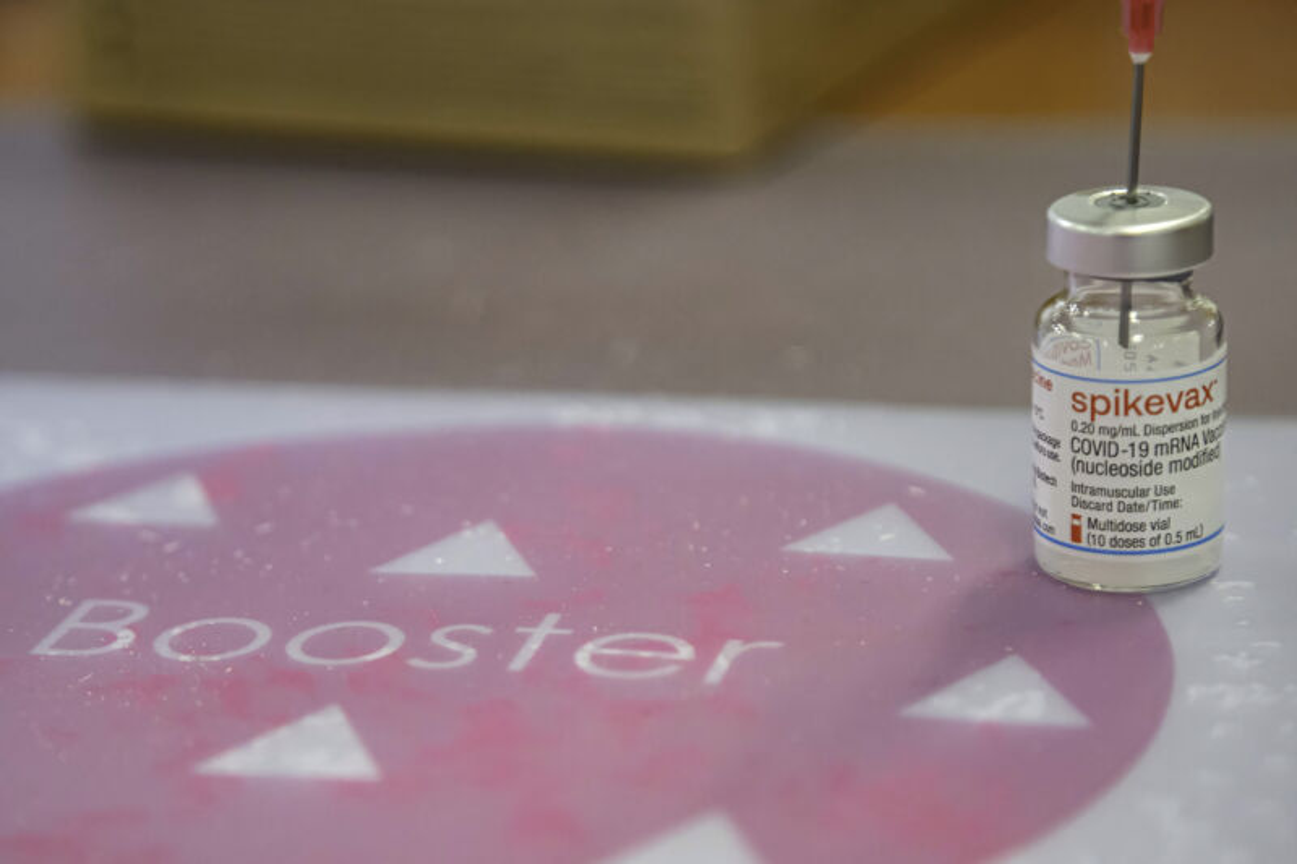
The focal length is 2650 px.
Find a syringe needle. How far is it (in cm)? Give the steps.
Position in the image: (1135, 133)
Opposite edges: (1130, 203), (1140, 64)
Size in the image = √((1140 - 1130)² + (203 - 64)²) = 139 px
Real size ≈ 1.8 cm
Distance from the camera = focal length × real size / size in the image = 2650 × 1.8 / 139 = 34.3 cm
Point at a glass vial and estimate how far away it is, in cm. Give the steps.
Position in the image: (1129, 394)
Opposite edges: (1125, 193), (1125, 589)
Size in the image = 589 - 193 = 396 px
Real size ≈ 5.1 cm
Distance from the camera = focal length × real size / size in the image = 2650 × 5.1 / 396 = 34.1 cm
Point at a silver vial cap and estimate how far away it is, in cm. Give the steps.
Position in the image: (1129, 232)
Opposite edges: (1048, 237), (1210, 229)
Size in the image = √((1210 - 1048)² + (237 - 229)²) = 162 px
Real size ≈ 2.0 cm
Distance from the camera = focal length × real size / size in the image = 2650 × 2.0 / 162 = 32.7 cm
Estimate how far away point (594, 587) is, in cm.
36.3
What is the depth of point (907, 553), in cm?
37.0
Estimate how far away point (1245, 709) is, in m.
0.326
